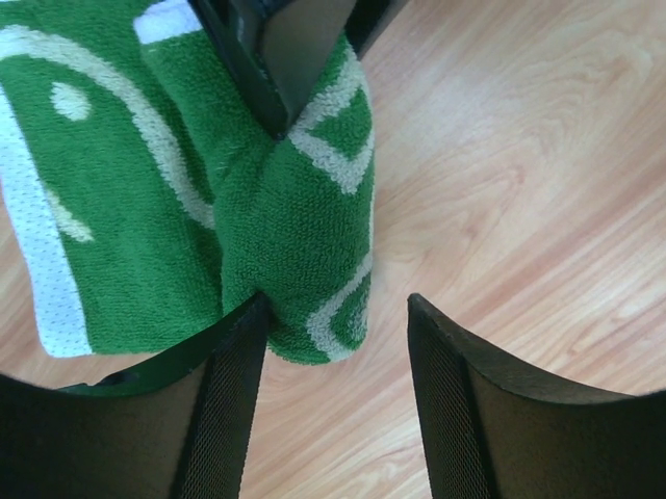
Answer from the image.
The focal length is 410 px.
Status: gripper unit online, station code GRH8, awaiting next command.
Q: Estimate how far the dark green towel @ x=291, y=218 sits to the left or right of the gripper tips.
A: Maybe 1.3 cm to the left.
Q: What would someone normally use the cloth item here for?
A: Drying or wiping things.
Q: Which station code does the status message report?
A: GRH8
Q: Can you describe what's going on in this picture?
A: A green towel with pale markings and a white edge lies partly folded on a light wood-grain surface. Black gripper fingers reach in from the bottom, and another dark, hard-edged object covers part of the towel at the top.
